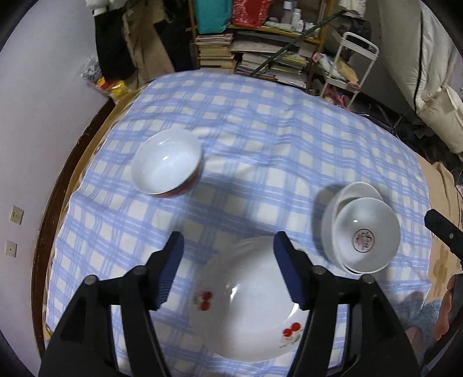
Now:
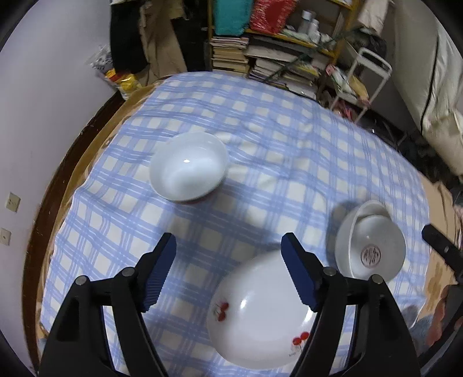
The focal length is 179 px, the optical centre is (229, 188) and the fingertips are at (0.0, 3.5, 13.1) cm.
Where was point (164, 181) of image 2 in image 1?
[144, 178]
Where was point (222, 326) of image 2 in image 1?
[207, 316]
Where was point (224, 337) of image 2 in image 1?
[211, 328]
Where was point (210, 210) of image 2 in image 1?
[190, 203]
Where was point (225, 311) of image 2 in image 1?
[209, 301]
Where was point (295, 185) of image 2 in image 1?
[275, 171]
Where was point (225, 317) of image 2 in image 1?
[209, 307]
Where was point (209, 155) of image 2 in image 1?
[185, 150]
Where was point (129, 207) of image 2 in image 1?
[117, 205]
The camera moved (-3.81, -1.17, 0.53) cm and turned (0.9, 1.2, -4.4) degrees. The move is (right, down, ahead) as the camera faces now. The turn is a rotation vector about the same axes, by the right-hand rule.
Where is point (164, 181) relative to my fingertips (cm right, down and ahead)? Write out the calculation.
Same point in image 1: (144, 178)
Lens distortion: too large to triangulate
Depth ≈ 25.7 cm
Right of the camera ≈ -9.8 cm
Down from the camera ≈ -1.0 cm
From the fingertips = (right, down, depth) - fingertips = (-9.8, -1.0, 25.7) - (0.0, 3.5, 13.1) = (-9.8, -4.5, 12.6) cm
If I closed now, would that point be between the fingertips? no
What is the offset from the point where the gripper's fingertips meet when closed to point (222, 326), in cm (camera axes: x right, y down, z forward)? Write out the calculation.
Same point in image 1: (207, 316)
Lens distortion: too large to triangulate
Depth ≈ 18.3 cm
Right of the camera ≈ -0.9 cm
Down from the camera ≈ 18.0 cm
From the fingertips = (right, down, depth) - fingertips = (-0.9, 18.0, 18.3) - (0.0, 3.5, 13.1) = (-0.9, 14.5, 5.2) cm
If I closed now, would that point be between the fingertips? no
